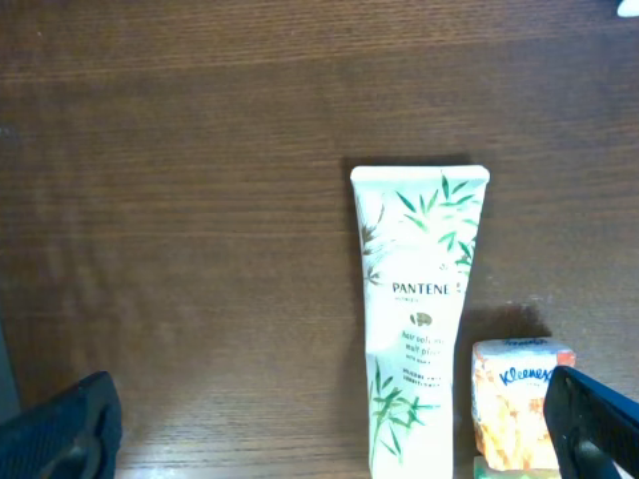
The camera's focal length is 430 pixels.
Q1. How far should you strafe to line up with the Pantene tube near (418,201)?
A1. Right 1.8in.

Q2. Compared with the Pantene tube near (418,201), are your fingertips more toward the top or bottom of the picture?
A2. Bottom.

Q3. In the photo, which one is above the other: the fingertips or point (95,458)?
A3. The fingertips.

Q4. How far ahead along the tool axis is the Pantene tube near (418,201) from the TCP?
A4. ~6.0in.

